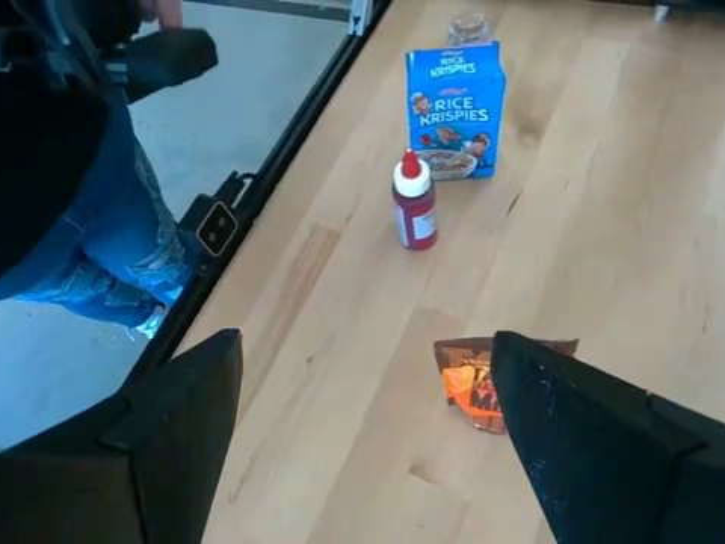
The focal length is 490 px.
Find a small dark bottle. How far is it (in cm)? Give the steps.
Location: (413, 189)
Endpoints: (395, 200), (434, 198)
Span in pixels = sqrt((434 - 395)^2 + (200 - 198)^2) = 39 px
Real span ≈ 3.1 cm
Distance from the camera = focal length * real span / span in pixels = 490 * 3.1 / 39 = 38.9 cm
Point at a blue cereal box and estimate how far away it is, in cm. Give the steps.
Location: (456, 77)
Endpoints: (408, 114), (502, 108)
Span in pixels = sqrt((502 - 408)^2 + (114 - 108)^2) = 94 px
Real span ≈ 7.5 cm
Distance from the camera = focal length * real span / span in pixels = 490 * 7.5 / 94 = 39.1 cm
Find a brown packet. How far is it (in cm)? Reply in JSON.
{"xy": [464, 354], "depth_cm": 29.6}
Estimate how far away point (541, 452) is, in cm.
8.6
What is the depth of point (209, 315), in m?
0.472
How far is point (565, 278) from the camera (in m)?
0.409
